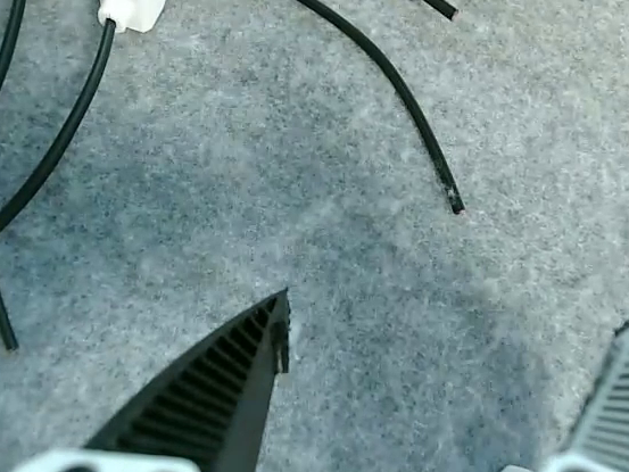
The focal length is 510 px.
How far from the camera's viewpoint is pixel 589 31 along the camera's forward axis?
0.208 m

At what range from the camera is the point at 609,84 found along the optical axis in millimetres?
199

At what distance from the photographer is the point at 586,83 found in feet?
0.653

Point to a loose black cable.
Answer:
(396, 81)

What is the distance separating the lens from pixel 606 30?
0.208 meters
